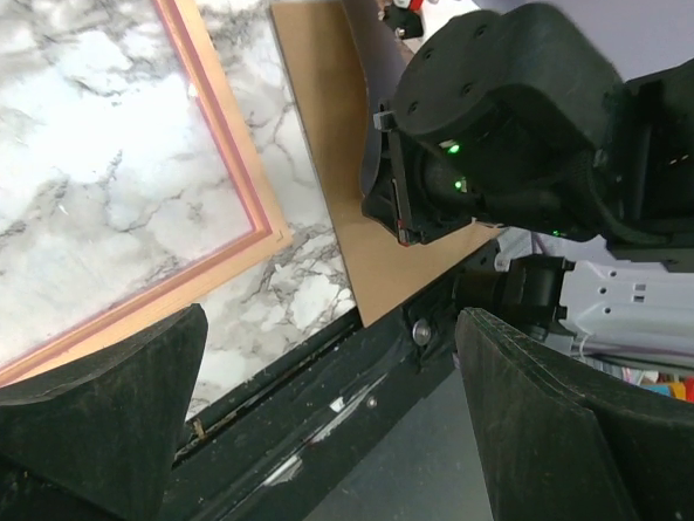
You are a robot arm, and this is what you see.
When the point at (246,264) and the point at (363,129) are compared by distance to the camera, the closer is the point at (246,264).
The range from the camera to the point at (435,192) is 11.2 inches.
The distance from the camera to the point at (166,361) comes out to 4.6 inches.
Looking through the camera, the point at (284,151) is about 15.7 inches away.
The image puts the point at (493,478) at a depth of 4.5 inches.
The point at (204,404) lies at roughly 14.0 inches from the camera.
